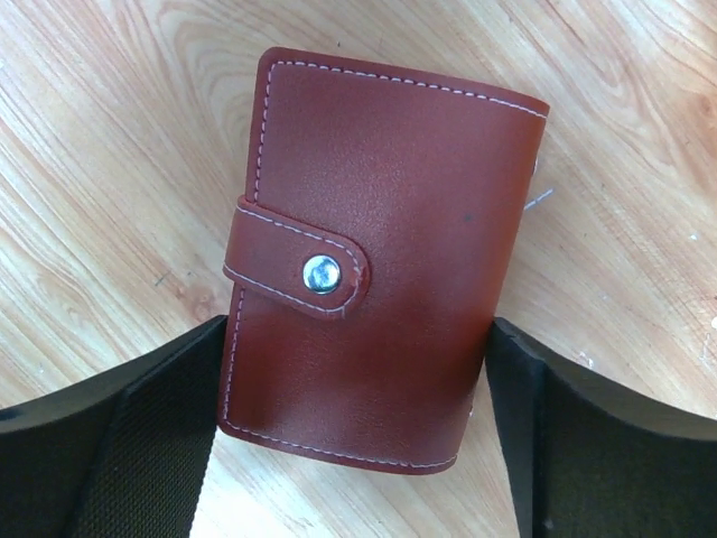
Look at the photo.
Q: Estimate the red card holder at pixel (394, 148)'s real width, not how big it looks in the image. [cm] Roughly is fine. Answer in JSON.
A: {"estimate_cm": 7}
Q: How far does the red card holder at pixel (394, 148) extend at its longest? [cm] Roughly is fine. Answer in JSON.
A: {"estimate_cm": 10}
